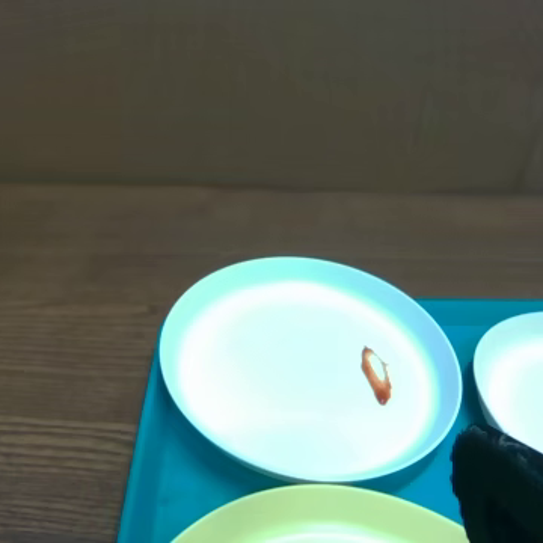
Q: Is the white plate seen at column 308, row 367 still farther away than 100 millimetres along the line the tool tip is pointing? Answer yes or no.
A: yes
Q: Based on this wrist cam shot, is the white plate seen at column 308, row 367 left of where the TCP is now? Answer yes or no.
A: no
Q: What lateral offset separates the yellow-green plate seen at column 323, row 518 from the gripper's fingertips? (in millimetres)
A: For the yellow-green plate seen at column 323, row 518: 50 millimetres right.
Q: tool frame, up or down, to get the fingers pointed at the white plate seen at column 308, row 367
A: In the tool frame, the vertical direction toward the white plate seen at column 308, row 367 is down.
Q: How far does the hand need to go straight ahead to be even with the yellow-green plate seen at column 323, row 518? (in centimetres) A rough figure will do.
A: Still 9 centimetres.
